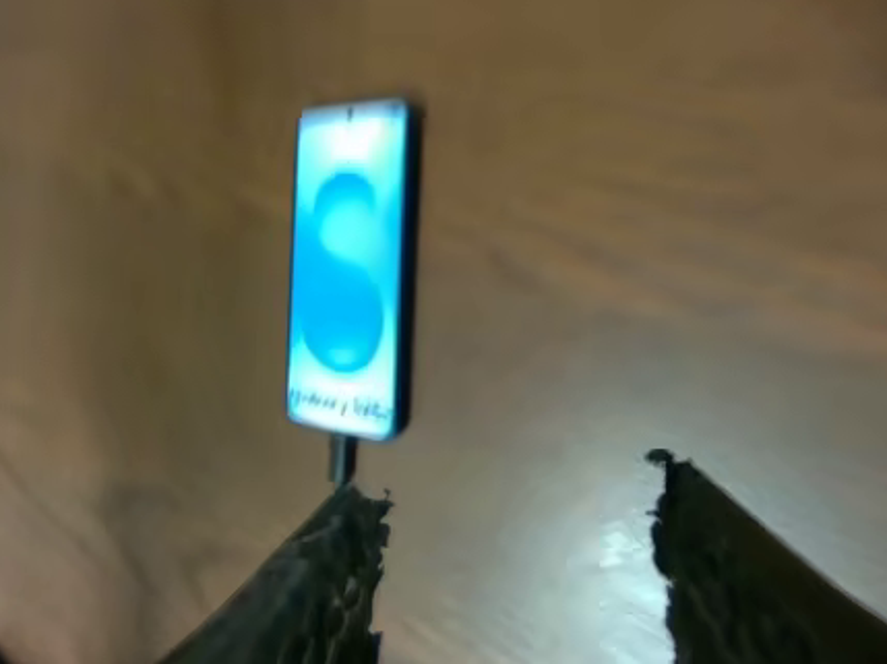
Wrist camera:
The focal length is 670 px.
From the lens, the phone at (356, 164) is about 329 mm away.
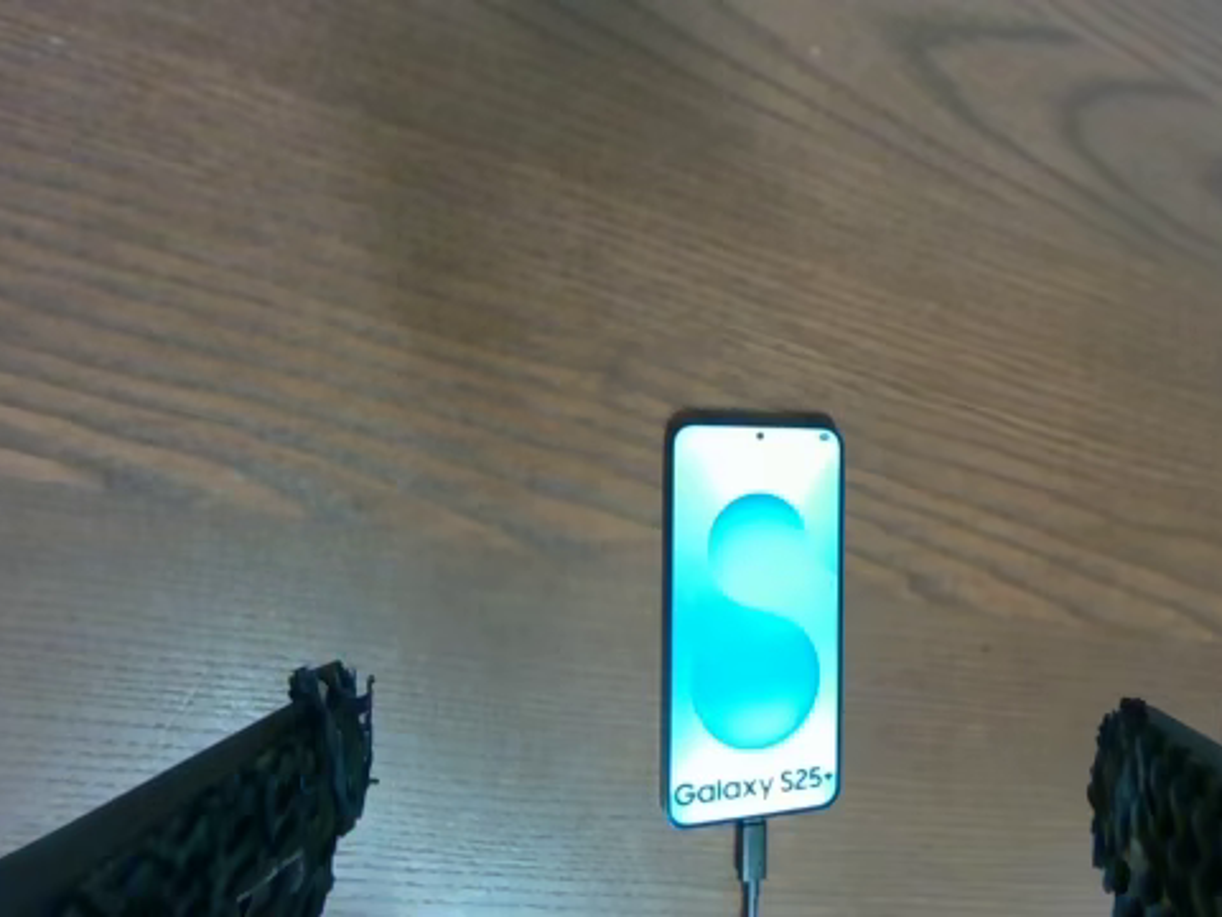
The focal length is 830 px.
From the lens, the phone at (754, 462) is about 332 mm away.
